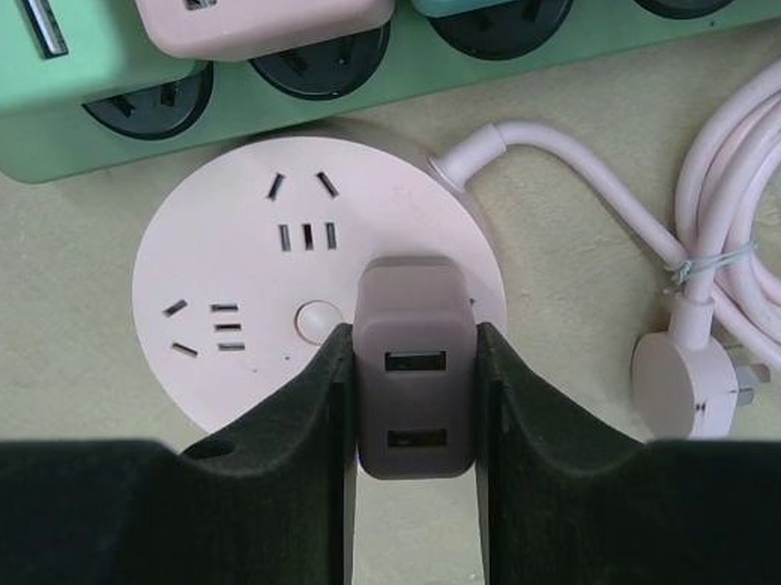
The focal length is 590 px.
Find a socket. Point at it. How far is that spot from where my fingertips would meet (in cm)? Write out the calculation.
Where the fingertips would meet: at (418, 332), depth ≈ 15.0 cm
Socket: at (505, 30), depth ≈ 12.9 cm
Ahead = object depth − fingertip depth = 12.9 − 15.0 = -2.1 cm
Right of the fingertips ≈ 1.9 cm
Down from the fingertips ≈ -6.8 cm
Straight-line distance = √(ahead² + right² + down²) = √((-2.1)² + 1.9² + (-6.8)²) = 7.4 cm
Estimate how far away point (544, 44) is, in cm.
13.2
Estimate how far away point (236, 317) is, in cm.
16.0
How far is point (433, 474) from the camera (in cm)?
12.8
